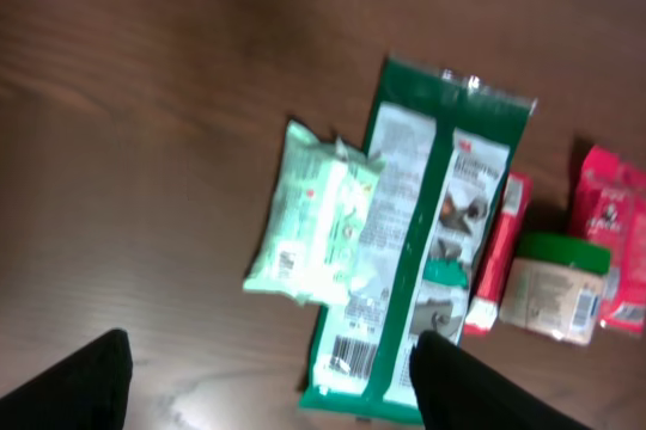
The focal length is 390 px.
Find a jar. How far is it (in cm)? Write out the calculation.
Location: (556, 278)
Edges: (543, 333), (568, 237)
Size in the image = sqrt((568 - 543)**2 + (333 - 237)**2) = 99 px
Real size ~ 8.2 cm
Distance from the camera = focal length * real size / size in the image = 390 * 8.2 / 99 = 32.3 cm
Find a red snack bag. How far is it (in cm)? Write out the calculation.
Location: (609, 215)
Edges: (608, 152), (608, 326)
Size in the image = 326 - 152 = 174 px
Real size ~ 17.6 cm
Distance from the camera = focal length * real size / size in the image = 390 * 17.6 / 174 = 39.4 cm
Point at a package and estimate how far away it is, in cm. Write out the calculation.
Location: (328, 173)
Edges: (294, 299), (338, 139)
Size in the image = sqrt((338 - 294)**2 + (299 - 139)**2) = 166 px
Real size ~ 13.0 cm
Distance from the camera = focal length * real size / size in the image = 390 * 13.0 / 166 = 30.5 cm
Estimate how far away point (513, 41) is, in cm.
35.7
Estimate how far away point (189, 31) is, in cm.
29.5
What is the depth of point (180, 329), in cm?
30.5
